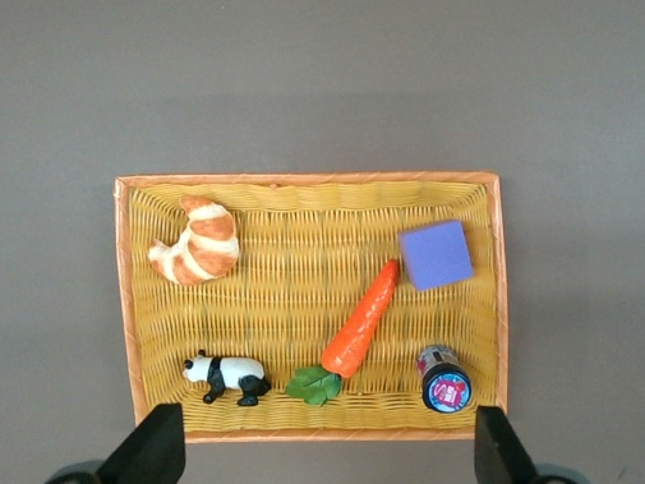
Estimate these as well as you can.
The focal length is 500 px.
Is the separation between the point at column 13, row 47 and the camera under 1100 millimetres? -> yes
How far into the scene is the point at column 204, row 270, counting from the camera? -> around 53.0 centimetres
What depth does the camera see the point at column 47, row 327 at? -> around 59.9 centimetres
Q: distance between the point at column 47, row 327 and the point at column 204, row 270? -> around 22.0 centimetres
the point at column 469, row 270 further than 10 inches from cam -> yes
